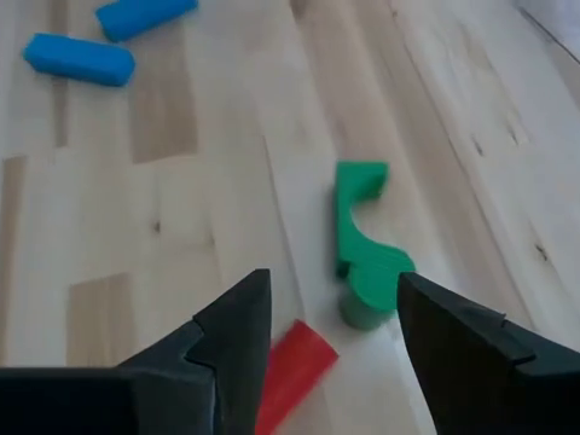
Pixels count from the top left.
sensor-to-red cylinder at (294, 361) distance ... 19 centimeters.
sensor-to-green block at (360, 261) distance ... 17 centimeters.
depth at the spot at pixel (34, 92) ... 29 centimeters.
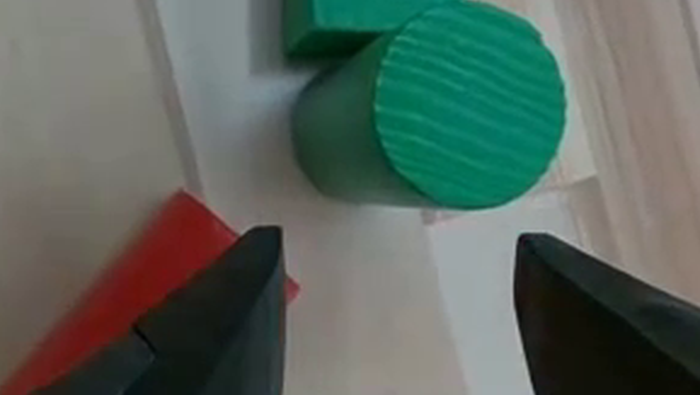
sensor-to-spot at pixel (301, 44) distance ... 15 centimeters.
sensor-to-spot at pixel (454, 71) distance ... 11 centimeters.
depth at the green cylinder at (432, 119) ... 11 centimeters.
